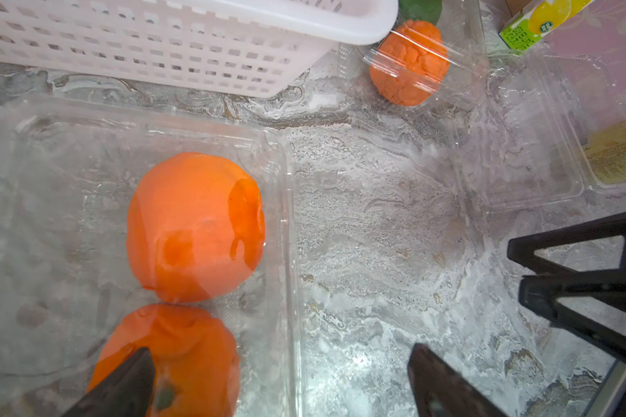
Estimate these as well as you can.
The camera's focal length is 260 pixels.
- Planning a pinch grasp on the bright orange located at <195, 242>: how wide is it?
- 6.3 cm
- How much distance separates the camera from the dark green fruit?
- 25.2 cm
- Find the depth of the container located at <40, 260>.
- 14.9 cm
